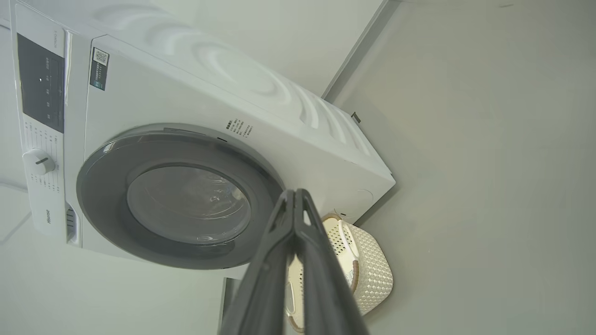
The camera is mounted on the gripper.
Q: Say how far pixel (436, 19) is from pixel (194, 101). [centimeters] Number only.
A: 79.6
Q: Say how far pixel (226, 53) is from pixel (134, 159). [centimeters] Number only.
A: 34.9
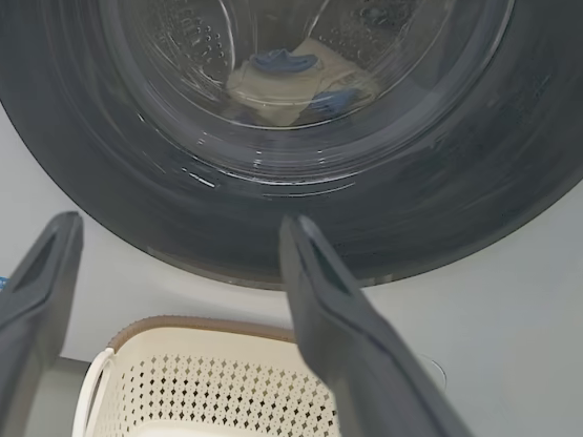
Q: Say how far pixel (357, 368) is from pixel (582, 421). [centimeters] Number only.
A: 78.4
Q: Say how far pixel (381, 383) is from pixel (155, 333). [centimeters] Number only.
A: 47.9
